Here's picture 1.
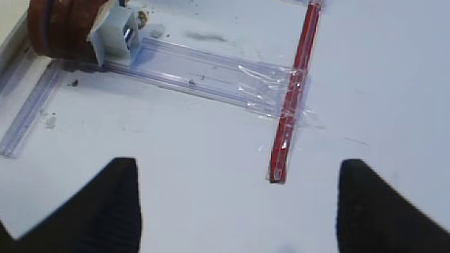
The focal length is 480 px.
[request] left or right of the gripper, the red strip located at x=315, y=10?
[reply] right
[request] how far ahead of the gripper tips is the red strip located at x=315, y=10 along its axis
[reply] 27.2 cm
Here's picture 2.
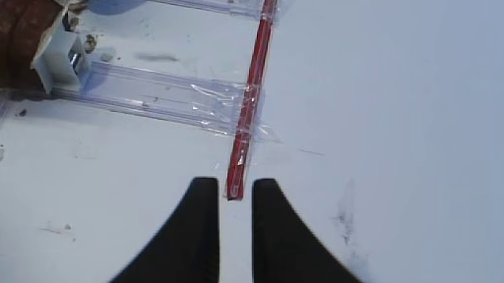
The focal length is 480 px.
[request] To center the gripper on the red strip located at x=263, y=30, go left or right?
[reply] right
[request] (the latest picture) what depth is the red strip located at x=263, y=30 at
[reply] 38.1 cm
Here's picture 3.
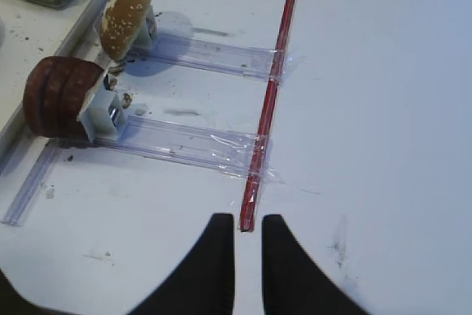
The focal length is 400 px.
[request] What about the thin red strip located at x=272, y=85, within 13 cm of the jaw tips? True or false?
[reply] false
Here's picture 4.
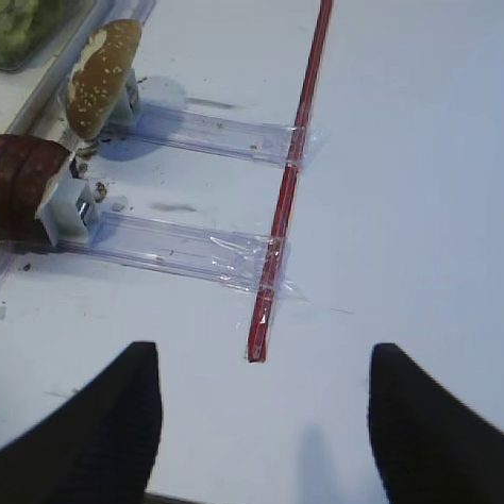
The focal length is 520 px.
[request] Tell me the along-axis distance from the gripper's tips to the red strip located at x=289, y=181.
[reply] 26.9 cm
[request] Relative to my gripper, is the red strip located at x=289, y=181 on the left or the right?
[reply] right
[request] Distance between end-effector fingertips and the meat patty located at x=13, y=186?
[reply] 23.0 cm
